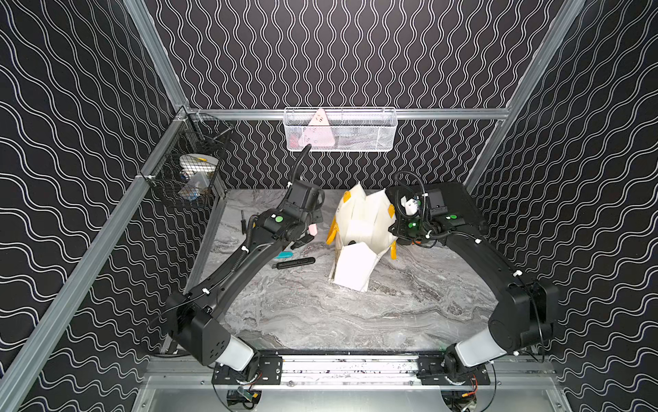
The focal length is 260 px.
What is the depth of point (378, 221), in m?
1.075
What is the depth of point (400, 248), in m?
1.032
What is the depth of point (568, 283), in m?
0.706
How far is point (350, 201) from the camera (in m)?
0.921
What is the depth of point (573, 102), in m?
0.707
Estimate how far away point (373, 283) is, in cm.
93.9
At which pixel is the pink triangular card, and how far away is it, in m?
(315, 133), 0.881 m
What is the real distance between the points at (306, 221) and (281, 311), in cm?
43.3
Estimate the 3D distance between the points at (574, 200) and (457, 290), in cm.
43.8
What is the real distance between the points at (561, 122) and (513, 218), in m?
0.339
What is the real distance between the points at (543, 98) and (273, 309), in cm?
112.3
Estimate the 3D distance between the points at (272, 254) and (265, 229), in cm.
5.3
